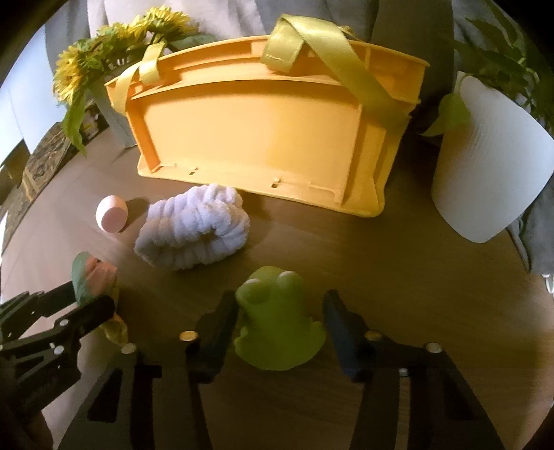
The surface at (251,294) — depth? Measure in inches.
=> 4.0in
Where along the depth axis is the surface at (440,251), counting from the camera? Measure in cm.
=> 16.1cm
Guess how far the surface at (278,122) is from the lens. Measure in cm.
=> 14.2cm
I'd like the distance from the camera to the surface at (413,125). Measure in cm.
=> 24.0cm
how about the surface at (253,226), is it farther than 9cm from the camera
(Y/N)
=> Y
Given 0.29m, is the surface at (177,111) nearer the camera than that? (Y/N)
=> Y
